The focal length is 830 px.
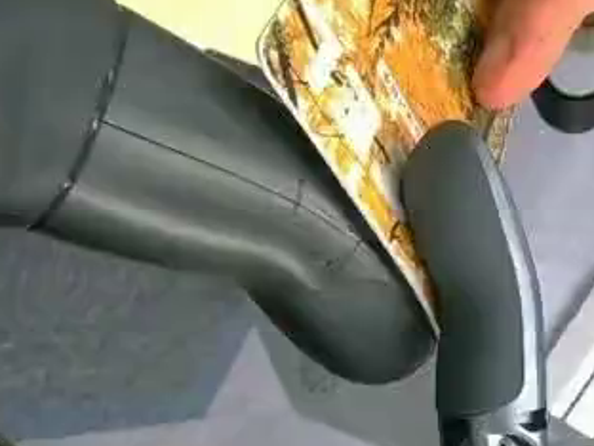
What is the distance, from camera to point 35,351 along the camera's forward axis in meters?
1.68

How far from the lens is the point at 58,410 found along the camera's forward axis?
5.946ft

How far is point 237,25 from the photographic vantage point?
56.3cm

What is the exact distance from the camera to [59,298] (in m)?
1.64
